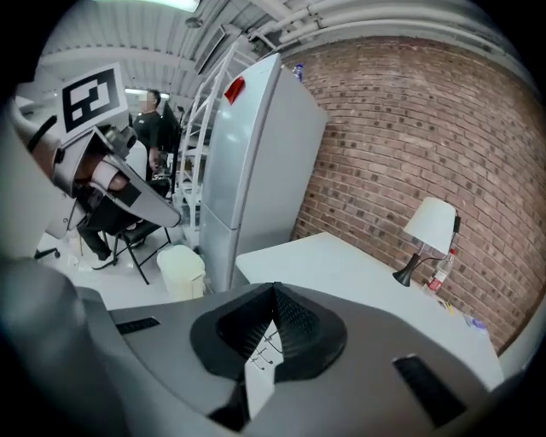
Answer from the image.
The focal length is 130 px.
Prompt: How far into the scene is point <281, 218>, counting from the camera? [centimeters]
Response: Roughly 83.0 cm from the viewpoint.

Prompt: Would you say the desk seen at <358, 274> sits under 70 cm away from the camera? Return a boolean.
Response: True

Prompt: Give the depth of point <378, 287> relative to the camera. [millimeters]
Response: Around 336 mm.

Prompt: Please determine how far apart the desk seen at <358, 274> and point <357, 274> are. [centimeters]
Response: 0.8 cm or so.

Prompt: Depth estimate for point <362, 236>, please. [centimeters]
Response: 69.4 cm, roughly.

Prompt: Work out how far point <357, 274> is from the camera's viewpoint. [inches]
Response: Looks like 15.2 in.

